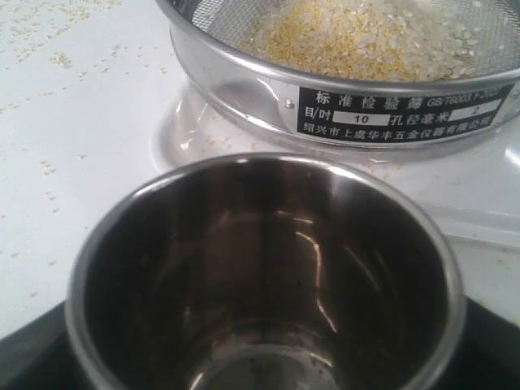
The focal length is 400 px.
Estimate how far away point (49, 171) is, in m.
0.192
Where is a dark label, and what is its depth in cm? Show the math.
Position in the image: (340, 117)
Opposite edges: (298, 116), (495, 113)
Apparent size = √((495 - 298)² + (116 - 113)²) = 197 px
Actual size ≈ 7.5 cm
Distance from the camera = focal length · actual size / apparent size = 400 · 7.5 / 197 = 15.2 cm
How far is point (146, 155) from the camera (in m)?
0.194
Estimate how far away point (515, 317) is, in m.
0.137
